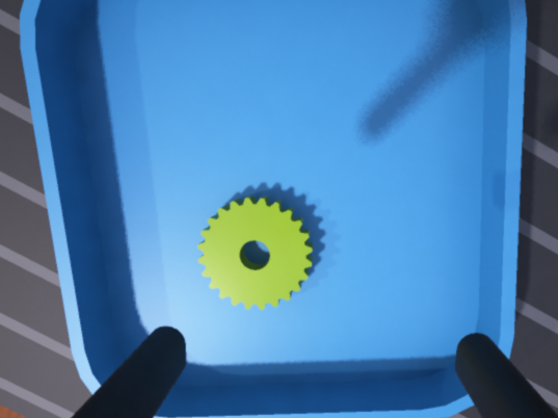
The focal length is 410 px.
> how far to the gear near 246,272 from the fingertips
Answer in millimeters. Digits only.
112
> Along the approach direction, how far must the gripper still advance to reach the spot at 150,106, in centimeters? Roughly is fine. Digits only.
12
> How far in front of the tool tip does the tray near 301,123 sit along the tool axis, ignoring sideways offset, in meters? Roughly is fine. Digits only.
0.12
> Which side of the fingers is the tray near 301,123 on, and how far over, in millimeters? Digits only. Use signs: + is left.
+11
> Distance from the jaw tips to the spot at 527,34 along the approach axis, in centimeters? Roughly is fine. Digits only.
12
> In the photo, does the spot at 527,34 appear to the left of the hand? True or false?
False
